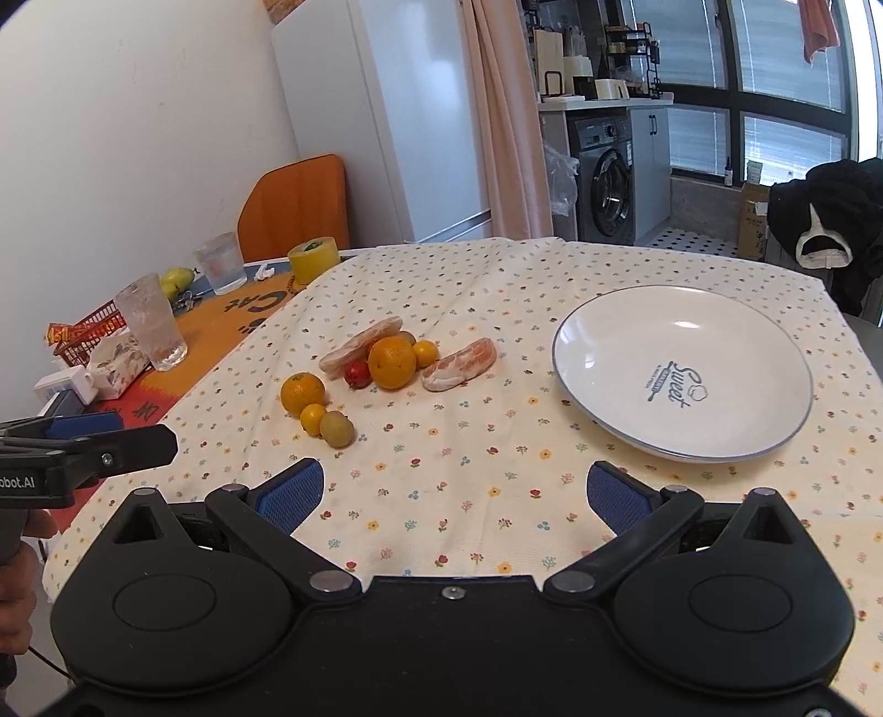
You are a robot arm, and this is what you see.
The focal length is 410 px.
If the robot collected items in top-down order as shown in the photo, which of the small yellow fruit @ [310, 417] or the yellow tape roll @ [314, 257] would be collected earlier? the yellow tape roll
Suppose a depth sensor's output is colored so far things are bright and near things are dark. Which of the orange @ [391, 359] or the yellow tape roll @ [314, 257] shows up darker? the orange
